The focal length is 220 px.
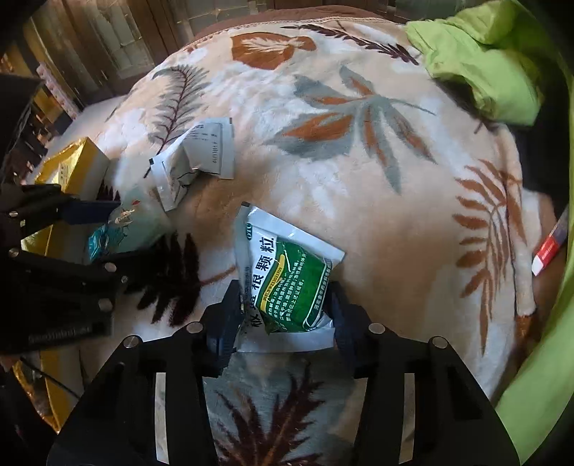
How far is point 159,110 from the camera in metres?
0.193

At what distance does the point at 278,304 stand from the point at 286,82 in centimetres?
19.8

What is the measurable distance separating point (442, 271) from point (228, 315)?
0.424ft

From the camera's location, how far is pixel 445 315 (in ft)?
0.349

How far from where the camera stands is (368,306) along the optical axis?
0.114 m

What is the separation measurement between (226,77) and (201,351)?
0.832ft

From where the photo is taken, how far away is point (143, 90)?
0.224m

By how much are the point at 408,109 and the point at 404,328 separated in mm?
189

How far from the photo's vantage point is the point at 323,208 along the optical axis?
0.446 ft

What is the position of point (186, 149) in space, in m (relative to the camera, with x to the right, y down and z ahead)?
(-0.067, -0.058, 0.132)

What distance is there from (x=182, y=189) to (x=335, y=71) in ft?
0.657

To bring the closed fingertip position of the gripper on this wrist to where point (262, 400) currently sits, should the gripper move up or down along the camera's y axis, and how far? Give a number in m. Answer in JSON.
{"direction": "down", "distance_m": 0.059}

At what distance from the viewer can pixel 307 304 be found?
0.101 m

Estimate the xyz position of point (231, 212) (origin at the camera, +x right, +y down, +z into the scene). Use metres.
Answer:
(-0.034, -0.014, 0.138)

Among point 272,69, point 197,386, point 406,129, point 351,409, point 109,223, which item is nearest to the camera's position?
point 197,386

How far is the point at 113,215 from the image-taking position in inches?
4.98

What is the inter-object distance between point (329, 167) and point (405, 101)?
0.416ft

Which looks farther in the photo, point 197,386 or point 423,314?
point 423,314

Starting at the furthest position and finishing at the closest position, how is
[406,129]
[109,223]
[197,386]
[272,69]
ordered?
[272,69] → [406,129] → [109,223] → [197,386]

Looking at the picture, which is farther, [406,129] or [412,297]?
[406,129]

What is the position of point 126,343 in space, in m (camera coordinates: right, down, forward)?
(-0.061, 0.042, 0.061)

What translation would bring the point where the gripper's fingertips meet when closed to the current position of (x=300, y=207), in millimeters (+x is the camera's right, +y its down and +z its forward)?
(9, -53, 8)

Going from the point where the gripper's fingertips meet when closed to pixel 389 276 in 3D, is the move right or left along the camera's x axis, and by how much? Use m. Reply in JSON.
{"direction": "right", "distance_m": 0.060}

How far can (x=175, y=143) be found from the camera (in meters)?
0.160

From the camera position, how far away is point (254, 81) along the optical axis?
0.185 meters

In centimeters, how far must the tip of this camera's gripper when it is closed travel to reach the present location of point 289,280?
2.7

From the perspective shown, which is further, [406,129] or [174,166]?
[406,129]
